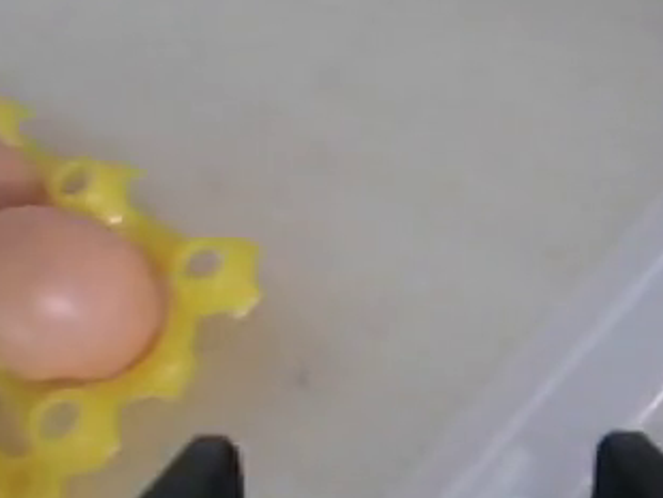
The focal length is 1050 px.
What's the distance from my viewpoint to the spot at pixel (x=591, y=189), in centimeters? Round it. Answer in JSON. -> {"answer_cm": 28}
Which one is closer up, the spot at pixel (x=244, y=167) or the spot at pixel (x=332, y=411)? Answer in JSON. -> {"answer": "spot at pixel (x=332, y=411)"}
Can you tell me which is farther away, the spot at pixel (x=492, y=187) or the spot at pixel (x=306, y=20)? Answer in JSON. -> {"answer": "spot at pixel (x=306, y=20)"}
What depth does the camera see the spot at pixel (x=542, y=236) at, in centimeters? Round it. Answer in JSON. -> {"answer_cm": 28}
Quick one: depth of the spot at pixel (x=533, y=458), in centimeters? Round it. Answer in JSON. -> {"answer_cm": 26}
